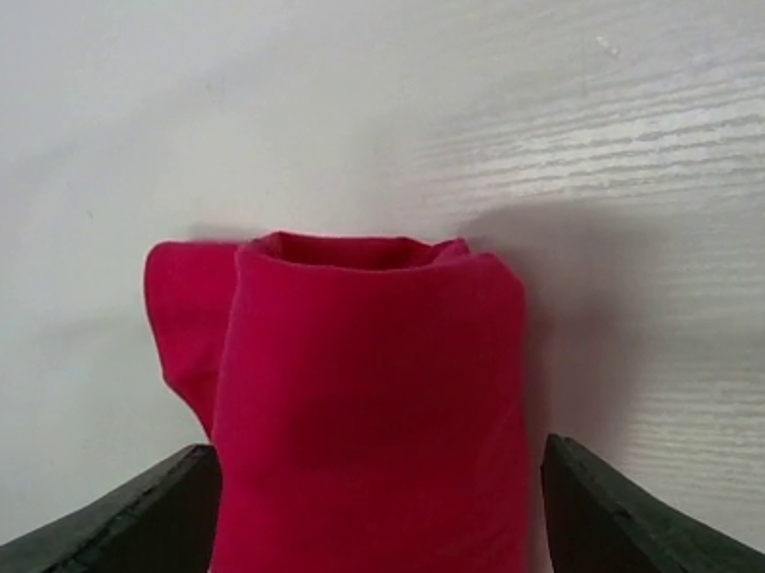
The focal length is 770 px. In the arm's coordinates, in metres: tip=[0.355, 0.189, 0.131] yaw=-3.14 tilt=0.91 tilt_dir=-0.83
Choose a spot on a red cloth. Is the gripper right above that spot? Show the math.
Red cloth: at (349, 370)
Spot straight below the gripper: (617, 356)
Error right in the picture ~ -0.036 m
Error up in the picture ~ 0.005 m
Picture right, in the arm's axes = (cos(yaw), sin(yaw)) = (cos(-3.14), sin(-3.14)) = (-1.000, -0.002)
Picture up, in the arm's axes = (-sin(yaw), cos(yaw)) = (0.002, -1.000)
Move = error right * picture right + error up * picture up = -0.036 * (-1.000, -0.002) + 0.005 * (0.002, -1.000) = (0.036, -0.005) m
Target = tip + move = (0.355, 0.189) + (0.036, -0.005) = (0.391, 0.184) m
Distance to move = sqrt(0.036**2 + (-0.005)**2) = 0.036 m
Lined up (within 0.02 m)? 0.036 >= 0.02, so no
